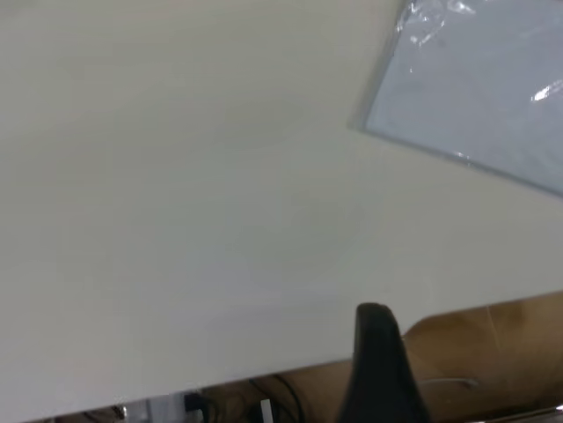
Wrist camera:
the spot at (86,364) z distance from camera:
534 mm.
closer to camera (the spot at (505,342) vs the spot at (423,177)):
The spot at (423,177).
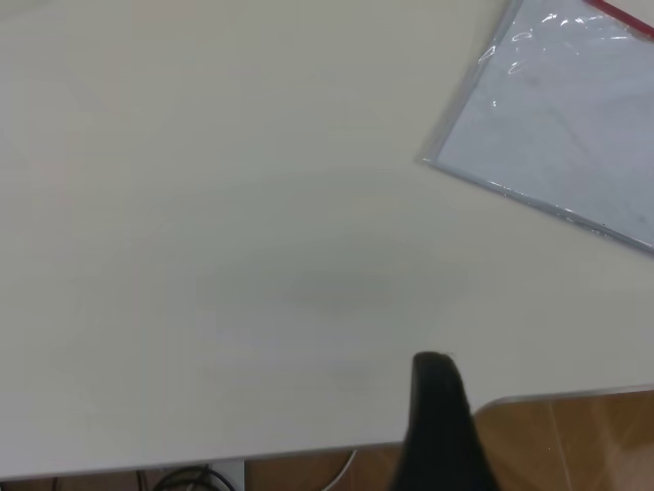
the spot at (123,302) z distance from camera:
498 mm.
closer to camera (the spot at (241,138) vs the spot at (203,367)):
The spot at (203,367).
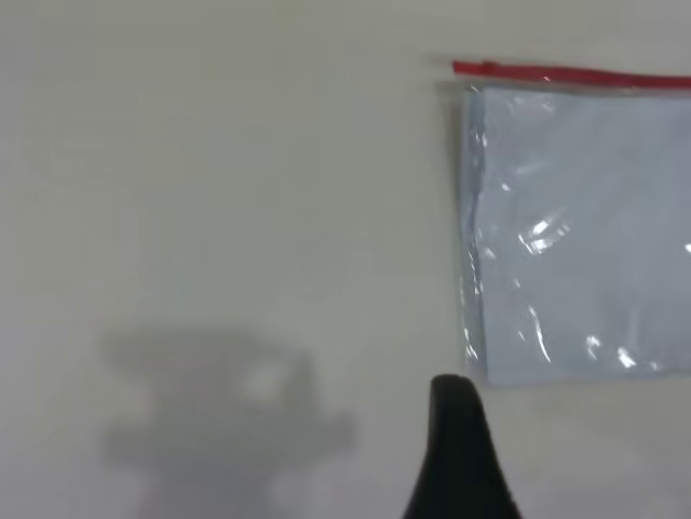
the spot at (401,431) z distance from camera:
476 mm.
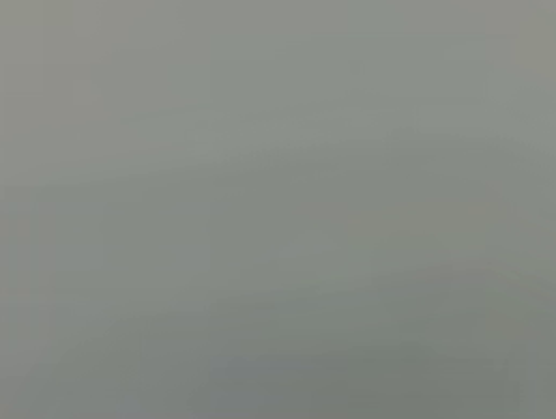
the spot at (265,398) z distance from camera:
498 mm.
